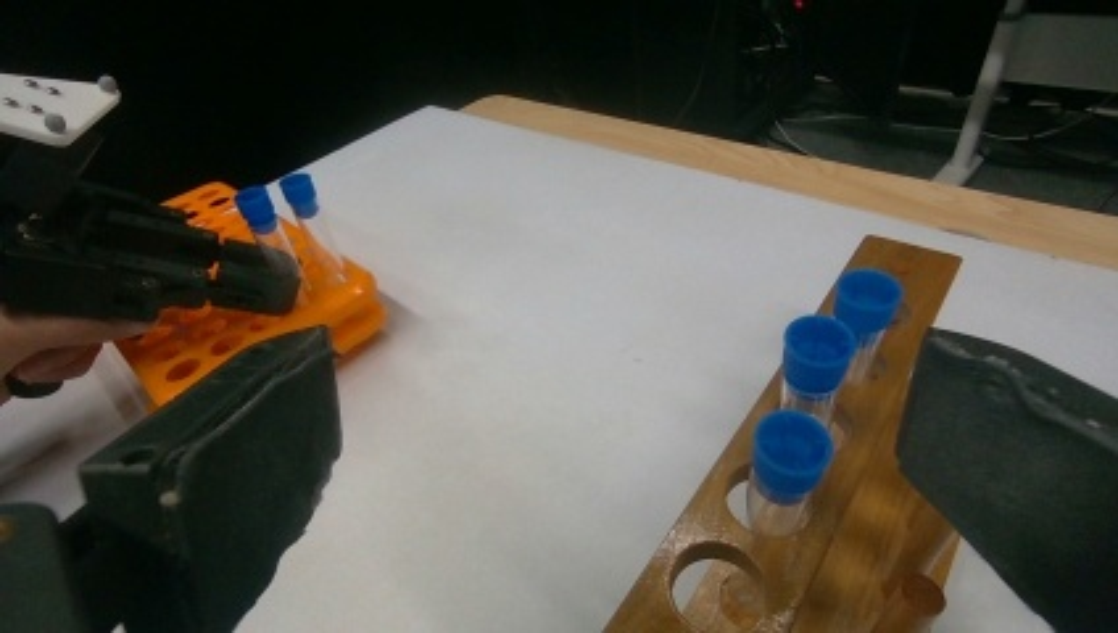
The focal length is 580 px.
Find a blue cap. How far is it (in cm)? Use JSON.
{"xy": [794, 447], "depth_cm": 12.5}
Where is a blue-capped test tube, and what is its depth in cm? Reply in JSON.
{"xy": [296, 185], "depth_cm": 29.0}
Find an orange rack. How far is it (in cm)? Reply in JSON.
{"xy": [196, 336], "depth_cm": 30.9}
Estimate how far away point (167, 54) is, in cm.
84.1
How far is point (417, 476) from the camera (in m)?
0.279
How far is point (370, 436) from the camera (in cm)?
30.2
